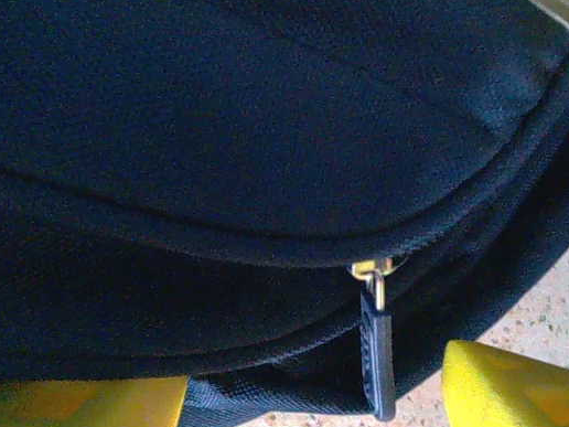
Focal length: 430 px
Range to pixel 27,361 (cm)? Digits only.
6.6

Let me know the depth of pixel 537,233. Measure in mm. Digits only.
113

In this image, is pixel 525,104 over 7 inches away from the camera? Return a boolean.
False

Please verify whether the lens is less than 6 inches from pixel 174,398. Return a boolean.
True

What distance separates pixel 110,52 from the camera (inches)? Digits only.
2.3

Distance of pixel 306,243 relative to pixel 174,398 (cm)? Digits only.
4.5

